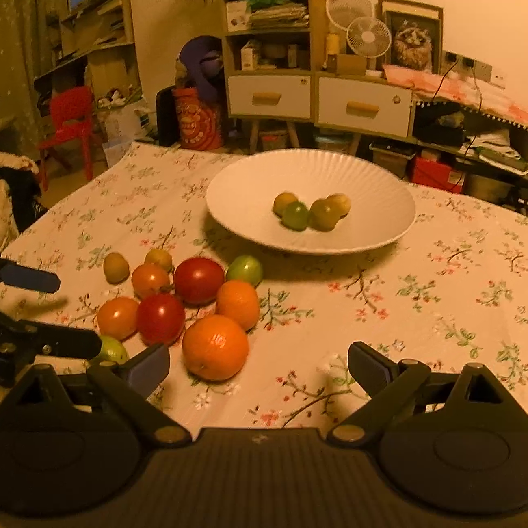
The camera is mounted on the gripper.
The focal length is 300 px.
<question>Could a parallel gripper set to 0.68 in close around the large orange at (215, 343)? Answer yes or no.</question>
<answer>no</answer>
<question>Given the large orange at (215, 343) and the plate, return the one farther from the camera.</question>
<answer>the plate</answer>
